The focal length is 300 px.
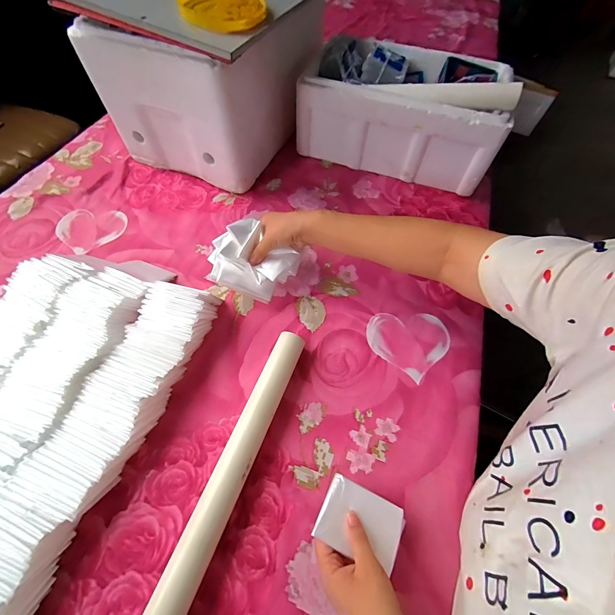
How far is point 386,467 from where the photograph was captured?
390mm

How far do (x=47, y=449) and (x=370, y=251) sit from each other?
456mm

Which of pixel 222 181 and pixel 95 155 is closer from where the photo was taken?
pixel 222 181

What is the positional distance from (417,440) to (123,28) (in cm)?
70.0

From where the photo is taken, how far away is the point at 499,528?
0.24 meters

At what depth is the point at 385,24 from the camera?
3.504 ft

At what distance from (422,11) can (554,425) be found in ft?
5.37

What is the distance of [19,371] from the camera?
383mm

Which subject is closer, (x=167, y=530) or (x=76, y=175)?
(x=167, y=530)

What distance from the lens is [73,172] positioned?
634 millimetres

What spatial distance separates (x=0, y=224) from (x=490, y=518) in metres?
0.84

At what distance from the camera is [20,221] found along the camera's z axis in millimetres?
564

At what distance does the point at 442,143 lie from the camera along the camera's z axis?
0.57 m

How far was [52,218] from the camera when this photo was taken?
57.6 cm

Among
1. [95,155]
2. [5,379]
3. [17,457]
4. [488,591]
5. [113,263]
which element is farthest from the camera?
[95,155]

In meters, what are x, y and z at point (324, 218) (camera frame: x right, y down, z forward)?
(0.023, -0.122, 0.415)

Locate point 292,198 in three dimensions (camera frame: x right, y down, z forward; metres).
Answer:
(-0.031, -0.223, 0.622)

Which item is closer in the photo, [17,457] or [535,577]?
[535,577]

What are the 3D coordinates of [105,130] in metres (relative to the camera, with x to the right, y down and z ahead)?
(-0.467, -0.411, 0.705)

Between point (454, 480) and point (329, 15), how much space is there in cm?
153.0

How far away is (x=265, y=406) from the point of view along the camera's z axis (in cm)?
40.1

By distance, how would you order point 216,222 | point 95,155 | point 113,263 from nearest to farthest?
point 113,263, point 216,222, point 95,155

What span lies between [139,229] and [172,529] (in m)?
0.48
